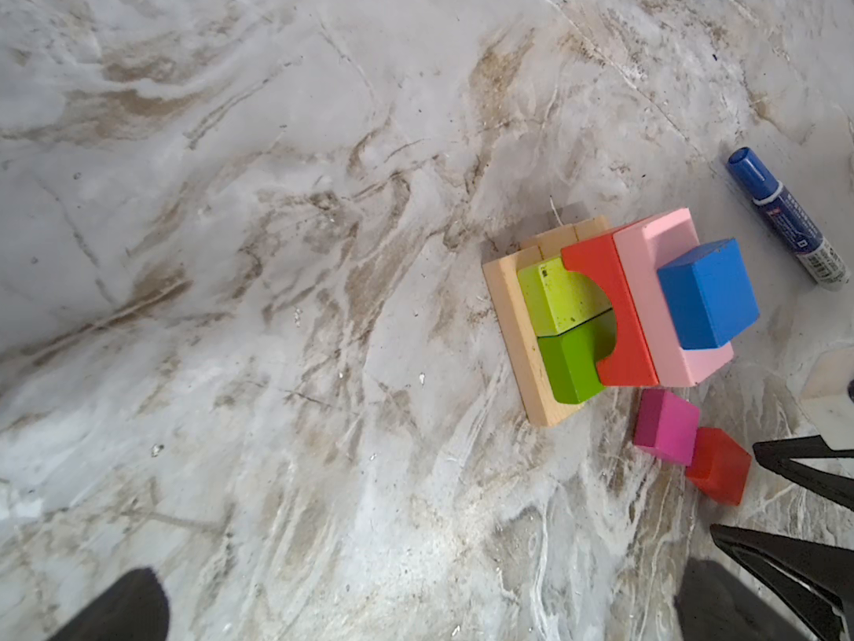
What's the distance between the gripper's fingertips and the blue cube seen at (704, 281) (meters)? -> About 0.144 m straight-line.
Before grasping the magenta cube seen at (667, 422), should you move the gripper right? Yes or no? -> Yes
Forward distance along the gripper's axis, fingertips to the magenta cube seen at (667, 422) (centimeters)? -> That'd be 15.9 cm.
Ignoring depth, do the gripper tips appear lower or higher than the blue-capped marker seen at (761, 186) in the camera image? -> The gripper tips are lower in the camera image.
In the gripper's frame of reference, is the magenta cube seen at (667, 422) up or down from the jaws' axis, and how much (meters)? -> You'd move 0.092 m down.
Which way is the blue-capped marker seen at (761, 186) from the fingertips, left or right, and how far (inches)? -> Probably 8.7 in right.
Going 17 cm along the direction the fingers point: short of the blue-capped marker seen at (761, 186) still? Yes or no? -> Yes
